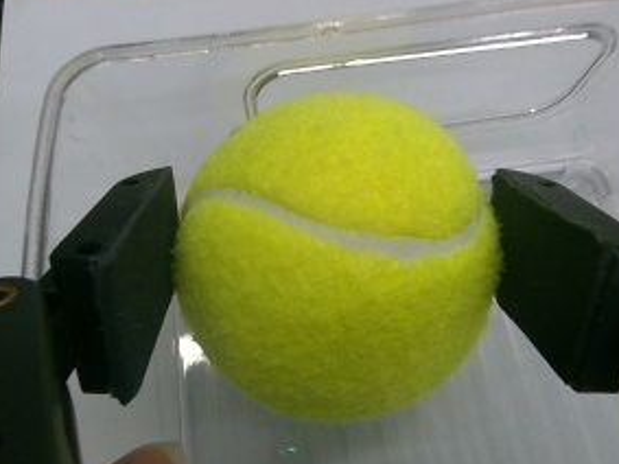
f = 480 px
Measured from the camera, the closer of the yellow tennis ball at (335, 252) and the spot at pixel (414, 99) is the yellow tennis ball at (335, 252).
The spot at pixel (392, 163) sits 7.1 centimetres from the camera.
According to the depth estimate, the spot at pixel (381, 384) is 7.5 centimetres from the camera.
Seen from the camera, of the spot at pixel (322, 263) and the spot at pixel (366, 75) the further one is the spot at pixel (366, 75).
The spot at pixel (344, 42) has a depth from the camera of 9.9 centimetres.
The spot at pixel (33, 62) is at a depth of 19.2 centimetres.
